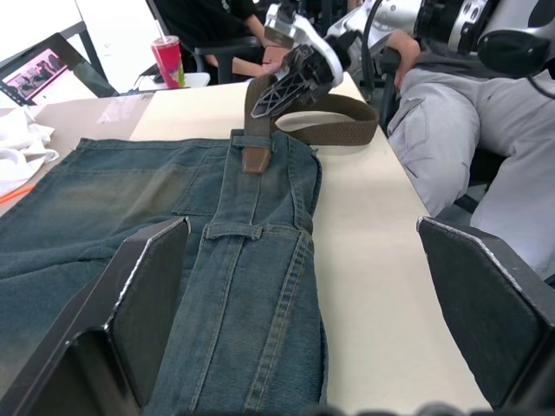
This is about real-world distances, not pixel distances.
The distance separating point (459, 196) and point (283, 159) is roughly 57.7cm.
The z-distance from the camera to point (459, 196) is 80.7cm.
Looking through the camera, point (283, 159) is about 41.3cm away.
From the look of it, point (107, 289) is 6.4cm from the camera.
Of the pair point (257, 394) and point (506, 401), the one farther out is point (257, 394).
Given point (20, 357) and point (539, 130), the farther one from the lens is point (539, 130).
